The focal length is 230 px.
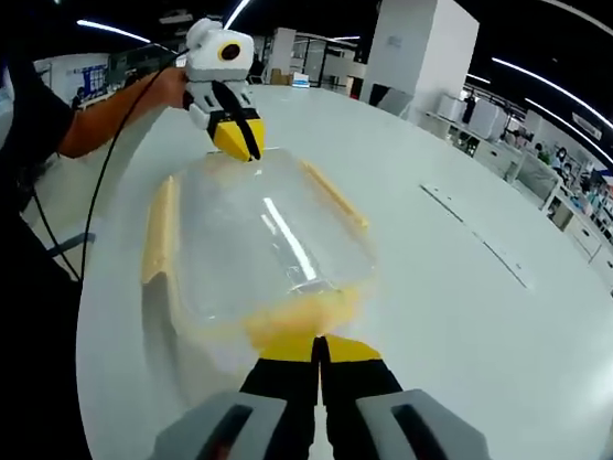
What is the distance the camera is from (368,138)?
2.145 feet

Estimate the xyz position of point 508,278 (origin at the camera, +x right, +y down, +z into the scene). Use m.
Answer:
(0.324, 0.077, 0.262)

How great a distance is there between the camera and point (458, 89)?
244.2 centimetres

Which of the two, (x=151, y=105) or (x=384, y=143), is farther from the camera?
(x=384, y=143)

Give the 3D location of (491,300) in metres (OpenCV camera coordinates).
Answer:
(0.245, 0.094, 0.227)

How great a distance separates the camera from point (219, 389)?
0.136m

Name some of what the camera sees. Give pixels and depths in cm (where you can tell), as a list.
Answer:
- box (253,232)
- white power strip (503,254): 30.7 cm
- white column (419,55): 204.2 cm

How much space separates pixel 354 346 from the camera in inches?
3.69

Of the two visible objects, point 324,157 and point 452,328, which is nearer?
point 452,328

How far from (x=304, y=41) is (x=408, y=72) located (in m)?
4.261

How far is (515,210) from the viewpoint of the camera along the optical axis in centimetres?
48.6

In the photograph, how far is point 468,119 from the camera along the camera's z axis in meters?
2.065

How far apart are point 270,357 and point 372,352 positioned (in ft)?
0.142

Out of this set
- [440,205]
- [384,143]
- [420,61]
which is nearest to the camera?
[440,205]

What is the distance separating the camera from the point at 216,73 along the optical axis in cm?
21.4

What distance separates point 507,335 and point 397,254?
7.53 inches

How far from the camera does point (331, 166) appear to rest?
1.471 feet

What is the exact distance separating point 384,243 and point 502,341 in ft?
0.678
